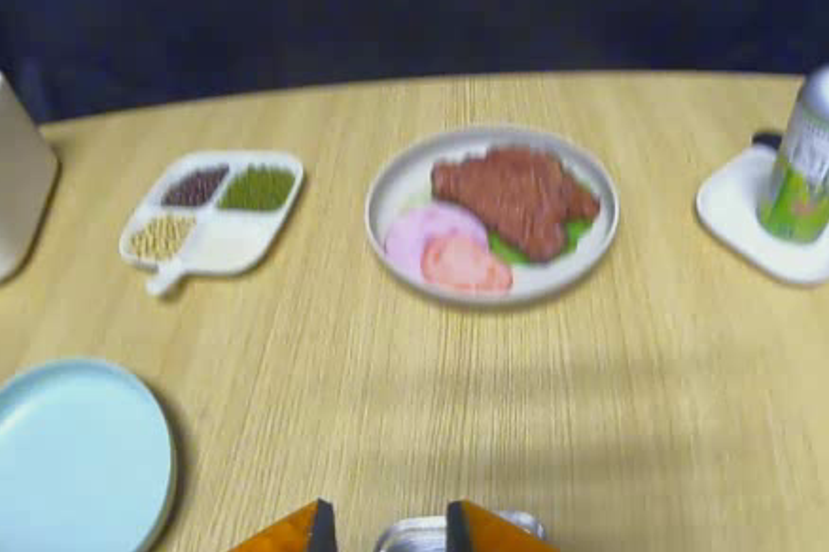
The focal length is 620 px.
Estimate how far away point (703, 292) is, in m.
0.418
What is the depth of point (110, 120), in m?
0.779
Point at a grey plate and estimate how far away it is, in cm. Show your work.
Pixel: (493, 214)
Edge pixels: (366, 215), (617, 215)
Size in the image = 617 − 366 = 251 px
Actual size ≈ 20.3 cm
Depth = focal length × actual size / size in the image = 620 × 20.3 / 251 = 50.1 cm
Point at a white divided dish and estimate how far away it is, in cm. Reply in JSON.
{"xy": [212, 214], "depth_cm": 55.3}
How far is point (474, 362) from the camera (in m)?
0.410
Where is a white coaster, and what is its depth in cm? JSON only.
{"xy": [748, 220], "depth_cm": 45.3}
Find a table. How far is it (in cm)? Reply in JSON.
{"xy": [718, 445], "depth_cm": 33.1}
